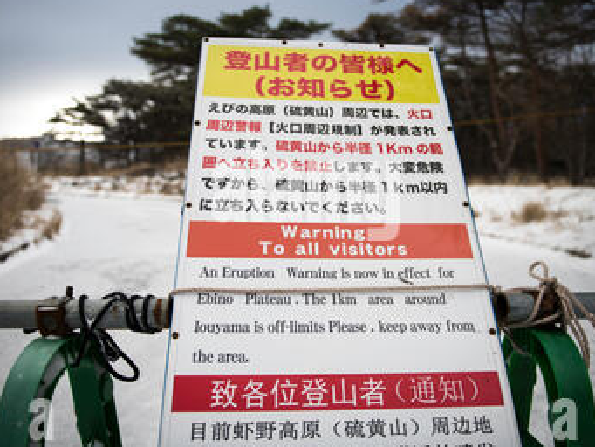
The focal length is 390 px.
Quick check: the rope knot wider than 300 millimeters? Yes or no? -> No.
